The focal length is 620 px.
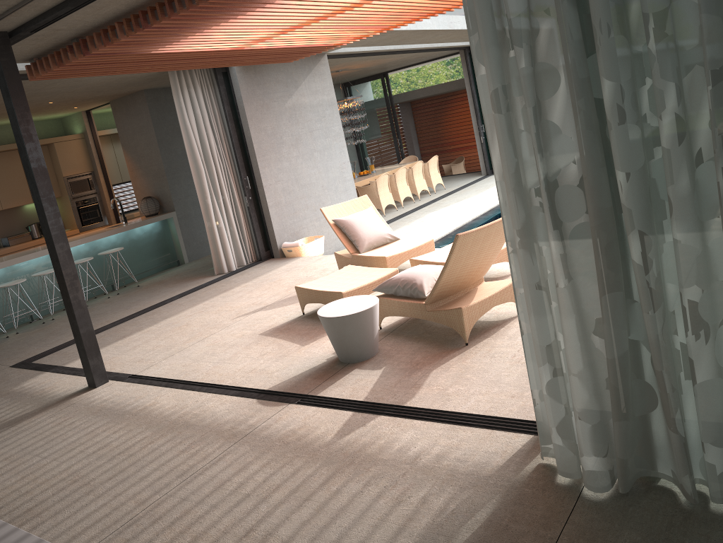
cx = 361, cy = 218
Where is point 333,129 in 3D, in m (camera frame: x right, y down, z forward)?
(-0.47, -1.53, 10.61)

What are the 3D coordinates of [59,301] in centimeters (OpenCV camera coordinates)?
(-434, 118, 897)

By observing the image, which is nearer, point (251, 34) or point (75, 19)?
point (75, 19)

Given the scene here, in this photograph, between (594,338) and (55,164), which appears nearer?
(594,338)

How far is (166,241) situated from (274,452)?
761 centimetres

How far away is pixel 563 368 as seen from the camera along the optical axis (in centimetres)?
269

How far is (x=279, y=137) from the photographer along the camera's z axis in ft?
31.3

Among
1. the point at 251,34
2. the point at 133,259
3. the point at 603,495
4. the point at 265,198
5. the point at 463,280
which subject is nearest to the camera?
the point at 603,495

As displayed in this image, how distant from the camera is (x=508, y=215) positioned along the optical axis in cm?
267

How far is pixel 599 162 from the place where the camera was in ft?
7.51

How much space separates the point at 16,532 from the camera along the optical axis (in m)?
2.76

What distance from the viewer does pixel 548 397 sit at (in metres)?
2.65

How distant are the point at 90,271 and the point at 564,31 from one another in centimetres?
833

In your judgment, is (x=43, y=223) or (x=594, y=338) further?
(x=43, y=223)

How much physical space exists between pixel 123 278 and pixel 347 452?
7452 millimetres

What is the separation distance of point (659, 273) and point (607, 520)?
0.98m

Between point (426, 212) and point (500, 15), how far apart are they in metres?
10.1

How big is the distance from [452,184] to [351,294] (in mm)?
10385

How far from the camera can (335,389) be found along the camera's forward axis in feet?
13.8

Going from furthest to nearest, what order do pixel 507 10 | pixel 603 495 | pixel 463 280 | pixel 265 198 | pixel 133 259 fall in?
pixel 133 259
pixel 265 198
pixel 463 280
pixel 603 495
pixel 507 10

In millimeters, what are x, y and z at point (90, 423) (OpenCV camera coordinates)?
(-1950, 1468, 4493)

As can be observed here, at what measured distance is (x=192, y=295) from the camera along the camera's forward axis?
8057mm

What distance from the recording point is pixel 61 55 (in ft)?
18.7
